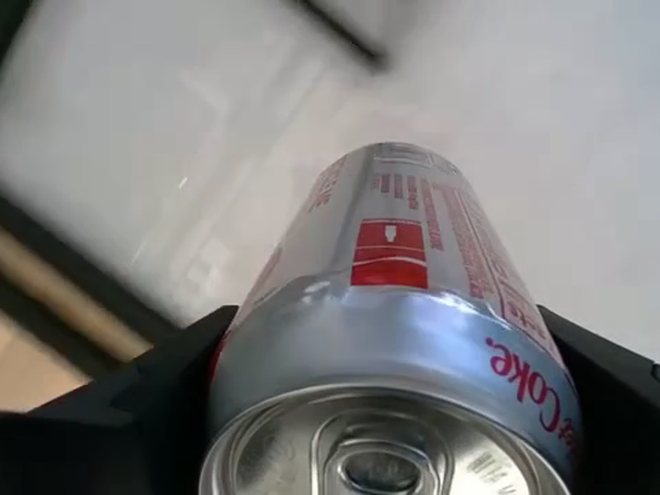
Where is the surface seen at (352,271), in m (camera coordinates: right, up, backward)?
(0.004, -0.004, -0.079)

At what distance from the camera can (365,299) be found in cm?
7.3

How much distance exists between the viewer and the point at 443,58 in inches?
10.70

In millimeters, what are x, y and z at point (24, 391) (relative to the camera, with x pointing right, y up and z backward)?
(-241, -113, -336)

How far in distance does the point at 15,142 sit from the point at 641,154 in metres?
0.409

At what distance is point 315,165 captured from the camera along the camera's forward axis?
0.953 ft

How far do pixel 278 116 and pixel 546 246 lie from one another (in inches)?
7.61

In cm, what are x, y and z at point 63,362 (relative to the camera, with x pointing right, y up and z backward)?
(-19.6, -8.5, -31.7)

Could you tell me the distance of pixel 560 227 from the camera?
0.291 m

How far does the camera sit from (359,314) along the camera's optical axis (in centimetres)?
7.1

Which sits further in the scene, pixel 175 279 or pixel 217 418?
pixel 175 279

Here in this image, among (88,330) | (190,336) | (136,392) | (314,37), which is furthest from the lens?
(88,330)

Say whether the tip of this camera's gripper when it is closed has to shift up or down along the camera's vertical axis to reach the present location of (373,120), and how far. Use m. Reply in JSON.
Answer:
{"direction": "up", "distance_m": 0.100}

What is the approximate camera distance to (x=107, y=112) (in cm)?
29.0

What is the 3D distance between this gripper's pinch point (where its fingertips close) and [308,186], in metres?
0.195

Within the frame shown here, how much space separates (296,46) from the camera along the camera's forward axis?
0.274 m

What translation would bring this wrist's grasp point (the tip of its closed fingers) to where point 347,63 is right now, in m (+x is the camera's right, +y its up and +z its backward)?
(0.005, 0.133, -0.165)

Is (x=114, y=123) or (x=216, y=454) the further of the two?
(x=114, y=123)

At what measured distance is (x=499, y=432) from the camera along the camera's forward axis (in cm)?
6.6

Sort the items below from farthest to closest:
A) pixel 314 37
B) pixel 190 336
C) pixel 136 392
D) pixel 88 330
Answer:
pixel 88 330, pixel 314 37, pixel 190 336, pixel 136 392

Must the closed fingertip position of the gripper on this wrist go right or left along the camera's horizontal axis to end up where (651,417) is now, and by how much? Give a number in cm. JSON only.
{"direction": "right", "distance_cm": 3.6}

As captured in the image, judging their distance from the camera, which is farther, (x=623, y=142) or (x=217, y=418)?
(x=623, y=142)

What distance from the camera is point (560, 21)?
0.864 ft

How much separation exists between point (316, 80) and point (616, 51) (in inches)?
6.94

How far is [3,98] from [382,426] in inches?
13.57

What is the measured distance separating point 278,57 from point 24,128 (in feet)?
0.600

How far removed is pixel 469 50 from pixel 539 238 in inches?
4.97
